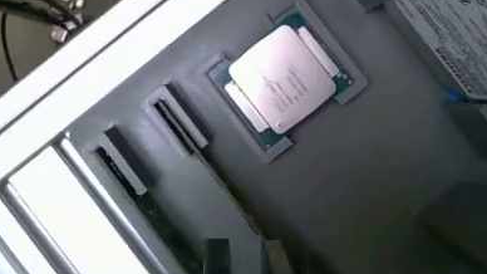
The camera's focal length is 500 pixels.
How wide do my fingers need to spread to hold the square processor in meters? Approx. 0.038 metres
